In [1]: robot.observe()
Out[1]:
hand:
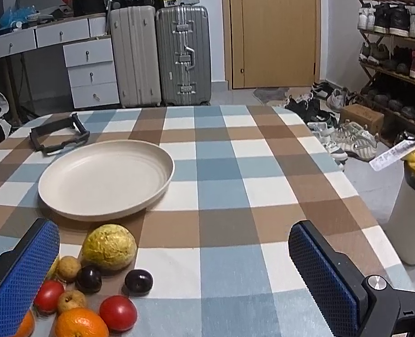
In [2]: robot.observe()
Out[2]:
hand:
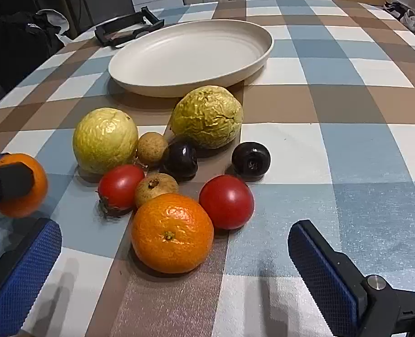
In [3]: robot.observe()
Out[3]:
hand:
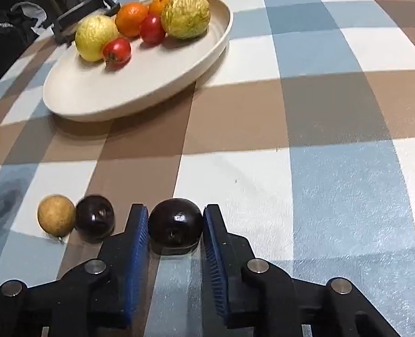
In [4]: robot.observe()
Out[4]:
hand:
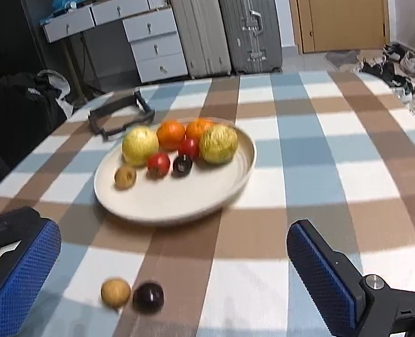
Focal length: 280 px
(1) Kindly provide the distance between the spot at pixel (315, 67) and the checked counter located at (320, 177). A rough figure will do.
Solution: 183 centimeters
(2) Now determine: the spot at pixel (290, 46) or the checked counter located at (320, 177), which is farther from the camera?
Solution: The spot at pixel (290, 46)
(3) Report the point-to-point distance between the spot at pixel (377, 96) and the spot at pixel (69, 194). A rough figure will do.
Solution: 53 centimeters
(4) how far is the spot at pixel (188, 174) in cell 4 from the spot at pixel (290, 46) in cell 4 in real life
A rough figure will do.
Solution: 214 centimeters
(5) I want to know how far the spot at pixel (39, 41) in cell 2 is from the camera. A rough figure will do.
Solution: 70 centimeters
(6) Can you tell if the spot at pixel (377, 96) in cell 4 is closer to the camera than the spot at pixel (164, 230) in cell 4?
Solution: No
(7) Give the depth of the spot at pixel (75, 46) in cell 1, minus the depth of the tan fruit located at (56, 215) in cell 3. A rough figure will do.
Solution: 142 centimeters
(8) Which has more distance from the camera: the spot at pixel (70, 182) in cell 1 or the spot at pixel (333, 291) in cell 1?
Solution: The spot at pixel (70, 182) in cell 1
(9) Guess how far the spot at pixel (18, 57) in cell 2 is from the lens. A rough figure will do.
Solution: 62 centimeters
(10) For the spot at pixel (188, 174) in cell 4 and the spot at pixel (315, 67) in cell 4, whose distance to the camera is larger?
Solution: The spot at pixel (315, 67) in cell 4
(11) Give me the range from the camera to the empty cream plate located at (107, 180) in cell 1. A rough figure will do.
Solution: 39 centimeters
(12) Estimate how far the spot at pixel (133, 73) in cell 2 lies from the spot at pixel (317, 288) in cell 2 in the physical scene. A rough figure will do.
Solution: 31 centimeters
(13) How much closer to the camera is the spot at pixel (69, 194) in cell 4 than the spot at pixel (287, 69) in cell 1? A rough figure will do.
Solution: 204 centimeters
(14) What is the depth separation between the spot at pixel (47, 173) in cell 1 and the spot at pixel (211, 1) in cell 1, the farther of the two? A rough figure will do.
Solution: 162 centimeters
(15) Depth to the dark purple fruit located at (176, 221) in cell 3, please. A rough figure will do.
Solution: 12 centimeters
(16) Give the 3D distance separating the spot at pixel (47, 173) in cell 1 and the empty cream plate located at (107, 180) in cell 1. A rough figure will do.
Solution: 9 centimeters
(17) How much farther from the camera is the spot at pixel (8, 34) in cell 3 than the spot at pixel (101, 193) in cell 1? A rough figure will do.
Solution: 25 centimeters
